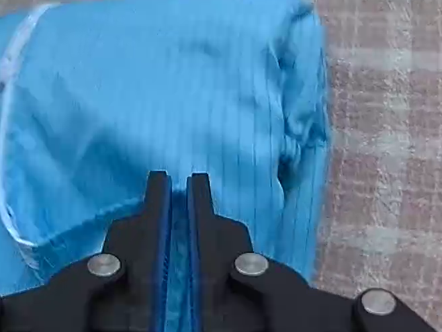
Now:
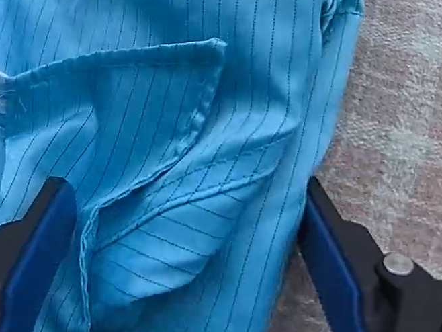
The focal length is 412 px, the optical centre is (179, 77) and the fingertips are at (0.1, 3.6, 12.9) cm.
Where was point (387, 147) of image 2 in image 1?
[364, 243]
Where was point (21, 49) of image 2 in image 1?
[43, 214]
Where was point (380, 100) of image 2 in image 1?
[355, 204]
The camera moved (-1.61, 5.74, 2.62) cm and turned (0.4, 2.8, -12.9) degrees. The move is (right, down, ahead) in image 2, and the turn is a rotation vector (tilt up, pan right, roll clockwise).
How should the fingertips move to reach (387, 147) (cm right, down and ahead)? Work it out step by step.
In image 1: (364, 243)
Lens distortion: too large to triangulate
Depth by eye: about 11.6 cm
Right of the camera: about 6.5 cm
Down from the camera: about 2.2 cm
From the fingertips = (right, down, depth) - fingertips = (6.5, 2.2, 11.6) - (0.1, 3.6, 12.9) = (6.4, -1.4, -1.3) cm
Between the fingers? no
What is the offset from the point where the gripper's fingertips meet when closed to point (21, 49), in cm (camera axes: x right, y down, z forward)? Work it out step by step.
In image 1: (43, 214)
Lens distortion: too large to triangulate
Depth by eye: about 12.2 cm
Right of the camera: about -4.9 cm
Down from the camera: about -0.9 cm
From the fingertips = (right, down, depth) - fingertips = (-4.9, -0.9, 12.2) - (0.1, 3.6, 12.9) = (-5.0, -4.5, -0.7) cm
Between the fingers? no
